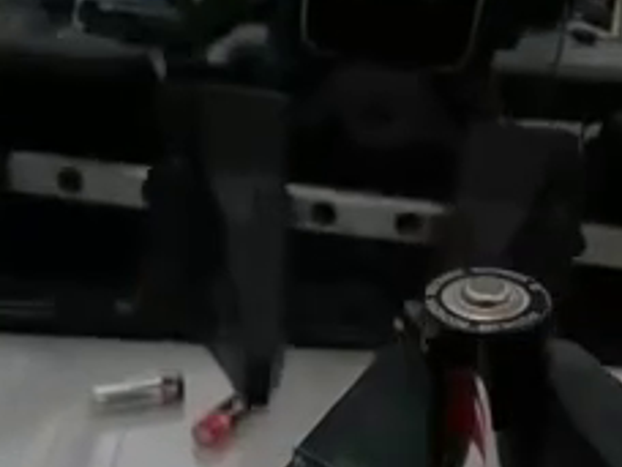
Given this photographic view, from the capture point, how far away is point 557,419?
0.08 metres

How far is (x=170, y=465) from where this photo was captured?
461mm

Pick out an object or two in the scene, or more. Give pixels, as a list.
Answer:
- battery [478,449]

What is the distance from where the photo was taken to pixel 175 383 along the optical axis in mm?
522

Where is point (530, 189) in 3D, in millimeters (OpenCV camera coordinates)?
(48, -10, 191)

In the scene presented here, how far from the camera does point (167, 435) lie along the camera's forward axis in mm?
484

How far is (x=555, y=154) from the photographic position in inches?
7.56

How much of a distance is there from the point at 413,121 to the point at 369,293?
0.145 feet

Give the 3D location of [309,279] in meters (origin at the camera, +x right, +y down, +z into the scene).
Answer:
(0.000, 0.011, 0.221)

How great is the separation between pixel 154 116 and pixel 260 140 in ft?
0.09

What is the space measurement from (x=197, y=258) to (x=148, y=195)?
0.066 ft

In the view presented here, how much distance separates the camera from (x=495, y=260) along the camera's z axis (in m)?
0.19

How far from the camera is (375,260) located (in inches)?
8.46

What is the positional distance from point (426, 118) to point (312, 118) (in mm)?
28

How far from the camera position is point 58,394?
0.52 m
